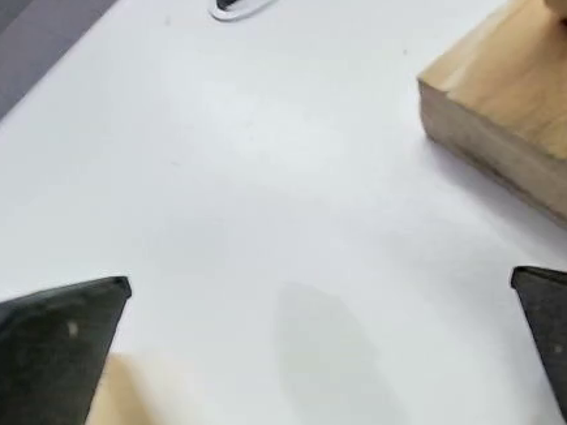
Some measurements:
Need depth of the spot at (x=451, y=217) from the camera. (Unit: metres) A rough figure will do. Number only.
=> 0.15
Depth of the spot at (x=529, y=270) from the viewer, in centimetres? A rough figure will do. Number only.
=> 9
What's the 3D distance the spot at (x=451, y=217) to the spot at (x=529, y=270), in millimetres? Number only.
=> 59
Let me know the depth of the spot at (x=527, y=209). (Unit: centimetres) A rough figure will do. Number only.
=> 14
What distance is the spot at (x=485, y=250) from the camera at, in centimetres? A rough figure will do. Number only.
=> 14
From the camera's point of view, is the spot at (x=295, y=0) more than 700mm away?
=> nope
